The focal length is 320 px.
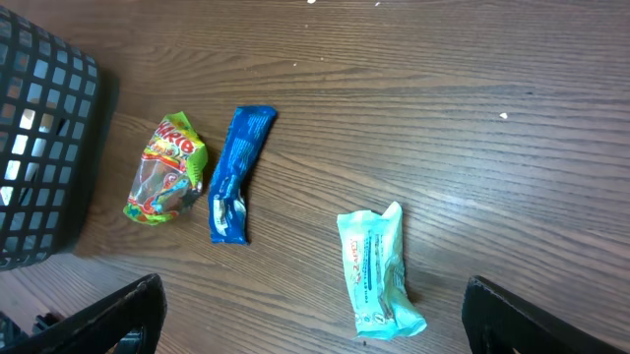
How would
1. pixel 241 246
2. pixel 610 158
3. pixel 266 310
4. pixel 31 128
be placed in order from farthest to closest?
1. pixel 31 128
2. pixel 241 246
3. pixel 266 310
4. pixel 610 158

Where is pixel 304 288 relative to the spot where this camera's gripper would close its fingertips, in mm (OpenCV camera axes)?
(-8, 96, 273)

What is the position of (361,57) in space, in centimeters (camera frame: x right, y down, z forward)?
(5.9, -13.9, 37.6)

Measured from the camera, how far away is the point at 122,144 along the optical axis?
53.3cm

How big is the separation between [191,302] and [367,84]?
36.5 centimetres

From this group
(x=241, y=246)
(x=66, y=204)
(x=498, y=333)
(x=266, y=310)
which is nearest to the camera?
(x=498, y=333)

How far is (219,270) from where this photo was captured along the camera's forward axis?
41.9 centimetres

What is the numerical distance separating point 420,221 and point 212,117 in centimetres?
31.6

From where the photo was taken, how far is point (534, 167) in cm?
29.1

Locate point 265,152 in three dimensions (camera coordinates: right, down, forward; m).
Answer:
(-0.060, -0.029, 0.413)

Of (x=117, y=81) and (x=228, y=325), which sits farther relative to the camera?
(x=117, y=81)

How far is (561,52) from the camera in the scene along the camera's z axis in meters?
0.295

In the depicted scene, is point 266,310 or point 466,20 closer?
point 466,20

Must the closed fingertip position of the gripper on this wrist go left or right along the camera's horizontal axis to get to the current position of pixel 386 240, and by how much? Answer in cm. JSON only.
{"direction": "right", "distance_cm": 6.9}

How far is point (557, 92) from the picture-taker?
0.292 m

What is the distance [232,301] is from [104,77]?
42.8 centimetres

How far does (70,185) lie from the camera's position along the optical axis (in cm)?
51.5

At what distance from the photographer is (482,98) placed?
317 mm

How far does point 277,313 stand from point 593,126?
36.9cm

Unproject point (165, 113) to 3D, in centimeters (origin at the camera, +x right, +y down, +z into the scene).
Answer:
(-22.9, -9.7, 49.9)

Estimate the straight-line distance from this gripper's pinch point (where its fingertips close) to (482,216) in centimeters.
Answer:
26.5

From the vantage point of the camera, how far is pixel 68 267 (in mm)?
549

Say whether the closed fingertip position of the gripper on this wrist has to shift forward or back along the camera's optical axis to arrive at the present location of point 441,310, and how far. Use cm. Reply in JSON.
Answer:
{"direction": "forward", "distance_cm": 21.2}

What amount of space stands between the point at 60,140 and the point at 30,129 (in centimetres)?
4.2

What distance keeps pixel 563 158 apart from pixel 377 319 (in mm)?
221

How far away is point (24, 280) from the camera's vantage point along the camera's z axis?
596 millimetres
